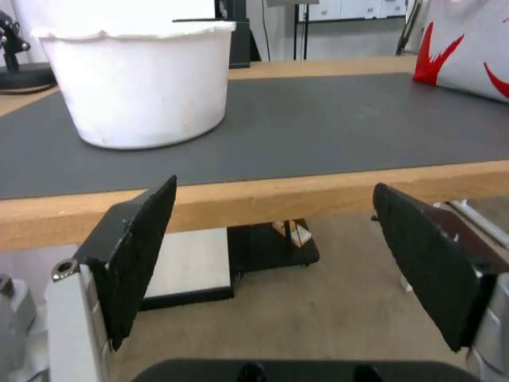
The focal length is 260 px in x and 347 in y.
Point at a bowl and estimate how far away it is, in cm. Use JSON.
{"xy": [138, 85], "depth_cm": 25.5}
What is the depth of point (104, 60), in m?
0.24
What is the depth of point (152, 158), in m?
0.28
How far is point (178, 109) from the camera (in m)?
0.29
